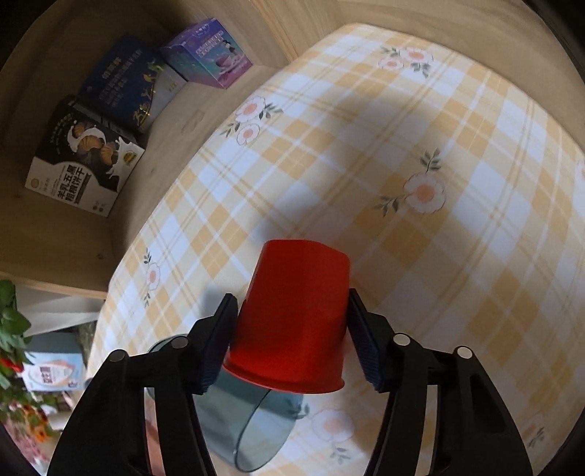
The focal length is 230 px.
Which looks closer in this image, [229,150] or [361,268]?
[361,268]

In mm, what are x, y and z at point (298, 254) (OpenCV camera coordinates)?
(4, 5, 100)

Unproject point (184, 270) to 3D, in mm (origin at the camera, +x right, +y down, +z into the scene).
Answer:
(-94, 24, 186)

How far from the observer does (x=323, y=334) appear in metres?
0.088

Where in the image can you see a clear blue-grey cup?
(256,432)

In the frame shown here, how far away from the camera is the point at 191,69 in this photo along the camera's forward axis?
0.272 m

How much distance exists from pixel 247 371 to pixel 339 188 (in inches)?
4.73

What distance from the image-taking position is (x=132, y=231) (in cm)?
28.9

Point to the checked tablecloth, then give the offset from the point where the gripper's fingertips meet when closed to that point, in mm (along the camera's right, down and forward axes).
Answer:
(439,256), offset (85, -29, -20)

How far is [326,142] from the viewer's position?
0.156 metres

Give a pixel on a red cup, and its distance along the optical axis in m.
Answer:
(293, 315), 0.088 m

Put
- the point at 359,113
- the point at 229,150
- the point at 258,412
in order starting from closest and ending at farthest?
the point at 258,412, the point at 359,113, the point at 229,150

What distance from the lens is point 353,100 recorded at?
15.6 cm

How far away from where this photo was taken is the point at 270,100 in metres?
0.196

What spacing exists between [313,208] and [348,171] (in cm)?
3.5

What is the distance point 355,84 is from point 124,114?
16.77 inches

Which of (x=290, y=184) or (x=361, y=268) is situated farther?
(x=290, y=184)

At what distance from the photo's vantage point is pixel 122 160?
0.316 meters

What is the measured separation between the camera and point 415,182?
0.406 ft

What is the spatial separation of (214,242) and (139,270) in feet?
0.402
